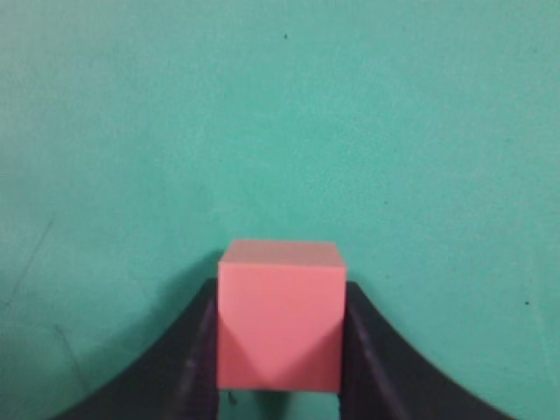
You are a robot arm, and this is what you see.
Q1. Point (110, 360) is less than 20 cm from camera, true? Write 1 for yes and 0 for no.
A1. 1

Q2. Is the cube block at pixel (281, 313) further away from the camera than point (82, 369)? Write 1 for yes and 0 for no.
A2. 0

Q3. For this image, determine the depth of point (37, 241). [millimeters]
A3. 132 mm

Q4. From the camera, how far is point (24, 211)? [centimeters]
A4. 13.3 cm

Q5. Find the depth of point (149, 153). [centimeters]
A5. 13.6 cm

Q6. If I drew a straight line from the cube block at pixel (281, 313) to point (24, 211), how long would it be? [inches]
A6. 3.5 in

